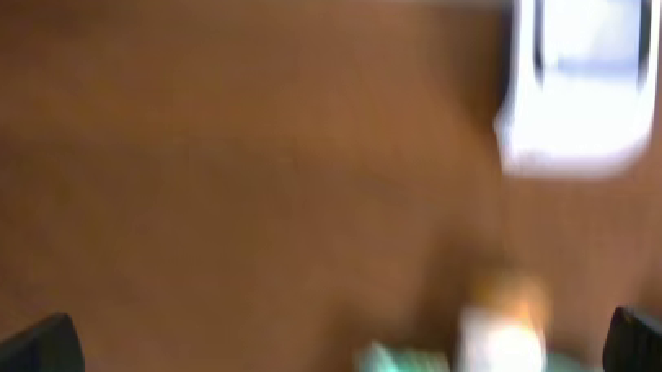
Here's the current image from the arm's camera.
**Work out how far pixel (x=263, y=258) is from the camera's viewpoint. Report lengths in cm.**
Around 35.7 centimetres

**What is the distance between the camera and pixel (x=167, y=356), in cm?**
Around 34.5 centimetres

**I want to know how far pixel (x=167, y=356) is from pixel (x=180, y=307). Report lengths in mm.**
Around 31 millimetres

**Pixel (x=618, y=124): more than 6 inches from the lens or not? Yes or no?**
Yes

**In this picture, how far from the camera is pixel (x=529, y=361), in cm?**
Around 30.8 centimetres

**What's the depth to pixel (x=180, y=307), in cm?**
Around 35.1 centimetres

